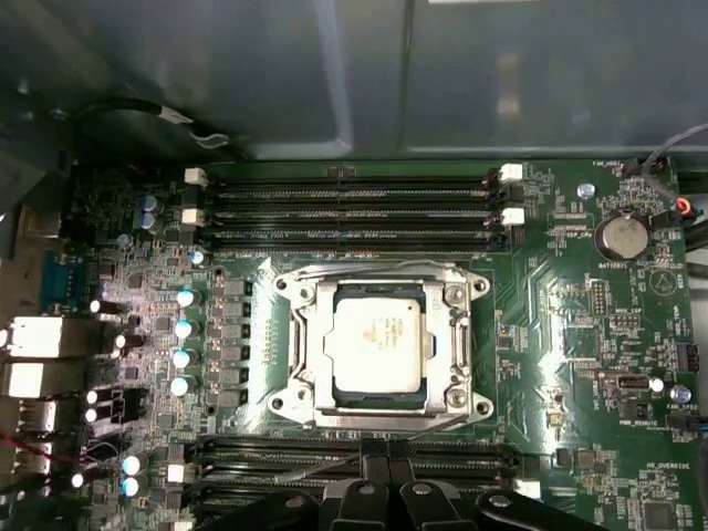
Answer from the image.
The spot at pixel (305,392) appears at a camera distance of 199 millimetres.
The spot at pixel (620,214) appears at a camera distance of 200 millimetres.
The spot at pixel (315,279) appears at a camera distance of 210 millimetres.
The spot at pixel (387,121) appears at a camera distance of 184 millimetres.
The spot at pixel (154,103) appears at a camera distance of 176 millimetres.
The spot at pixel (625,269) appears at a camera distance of 203 millimetres.
